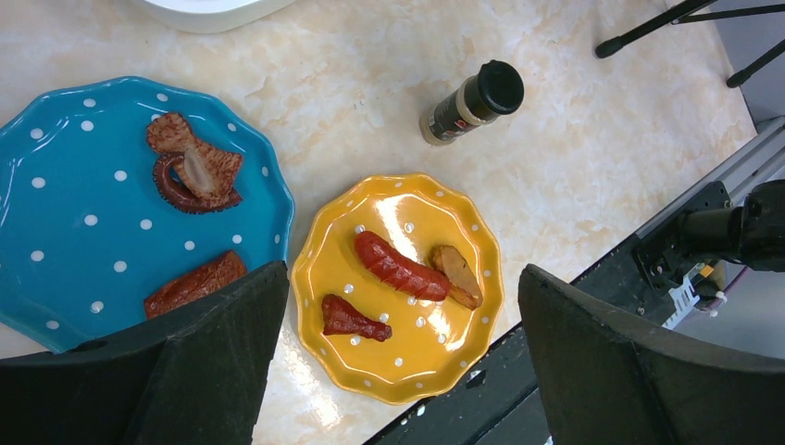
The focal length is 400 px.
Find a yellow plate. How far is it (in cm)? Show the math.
Pixel: (402, 370)
Edge pixels: (386, 177), (409, 402)
Size in pixels = √((409 − 386)² + (402 − 177)²) = 226 px
Real size ≈ 19.2 cm
Distance = focal length × real size ÷ size in pixels = 400 × 19.2 ÷ 226 = 34.0 cm
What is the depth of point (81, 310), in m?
0.27
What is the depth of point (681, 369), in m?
0.06
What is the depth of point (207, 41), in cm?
31.9
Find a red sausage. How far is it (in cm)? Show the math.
Pixel: (407, 275)
Edge pixels: (354, 242), (444, 297)
Size in pixels = √((444 − 354)² + (297 − 242)²) = 105 px
Real size ≈ 9.1 cm
Distance = focal length × real size ÷ size in pixels = 400 × 9.1 ÷ 105 = 34.7 cm
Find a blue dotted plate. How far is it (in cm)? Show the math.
Pixel: (96, 240)
Edge pixels: (83, 87), (156, 288)
Size in pixels = √((156 − 83)² + (288 − 87)²) = 214 px
Real size ≈ 14.5 cm
Distance = focal length × real size ÷ size in pixels = 400 × 14.5 ÷ 214 = 27.1 cm
